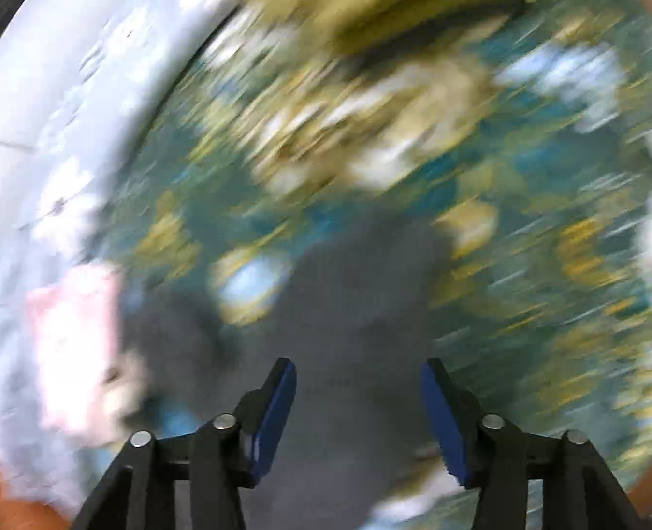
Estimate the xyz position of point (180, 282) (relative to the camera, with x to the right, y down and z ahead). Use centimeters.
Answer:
(-17.2, 1.8, 31.9)

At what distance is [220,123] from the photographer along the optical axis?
303 mm

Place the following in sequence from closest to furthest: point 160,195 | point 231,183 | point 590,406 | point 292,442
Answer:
1. point 590,406
2. point 292,442
3. point 231,183
4. point 160,195

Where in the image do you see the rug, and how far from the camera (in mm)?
[567, 284], 167 mm

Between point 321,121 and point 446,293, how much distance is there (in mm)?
186

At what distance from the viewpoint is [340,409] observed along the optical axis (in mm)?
233

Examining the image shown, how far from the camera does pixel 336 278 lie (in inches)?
9.51

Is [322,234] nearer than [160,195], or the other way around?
[322,234]

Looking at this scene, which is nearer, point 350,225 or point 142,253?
point 350,225

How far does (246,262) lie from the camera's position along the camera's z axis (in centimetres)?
27.8

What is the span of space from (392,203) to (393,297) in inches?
2.87

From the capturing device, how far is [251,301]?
0.902 ft

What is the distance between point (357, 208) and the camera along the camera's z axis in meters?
0.235

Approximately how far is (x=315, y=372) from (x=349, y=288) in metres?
0.078

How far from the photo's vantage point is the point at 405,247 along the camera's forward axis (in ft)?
0.721

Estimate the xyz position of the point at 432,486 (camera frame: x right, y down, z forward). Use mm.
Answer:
(92, 198, 199)

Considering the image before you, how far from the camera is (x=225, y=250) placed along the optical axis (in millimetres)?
290

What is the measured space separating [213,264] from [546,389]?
1.080 ft
